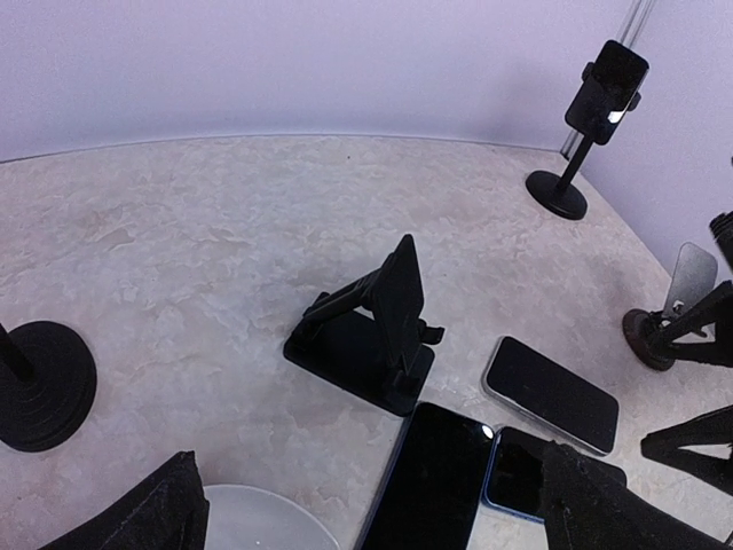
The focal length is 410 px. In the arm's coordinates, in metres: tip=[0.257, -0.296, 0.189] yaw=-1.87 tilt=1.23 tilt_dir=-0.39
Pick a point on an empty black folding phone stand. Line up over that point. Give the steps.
Empty black folding phone stand: pixel (378, 327)
Spot straight below the gripper: (317, 531)
Offset right in the image ≈ 0.029 m
Offset up in the image ≈ 0.120 m
Image right, in the arm's axes = (cos(yaw), sin(yaw)) = (cos(-1.87), sin(-1.87)) = (-0.295, -0.956)
Image up, in the arm's axes = (-sin(yaw), cos(yaw)) = (0.956, -0.295)
Move = offset right * image right + offset up * image up = 0.029 * (-0.295, -0.956) + 0.120 * (0.956, -0.295) = (0.106, -0.063) m
New position = tip + move = (0.257, -0.296) + (0.106, -0.063) = (0.363, -0.359) m
Distance to move = sqrt(0.106^2 + (-0.063)^2) = 0.123 m
Lined up before moving (within 0.02 m)? 0.123 >= 0.02, so no
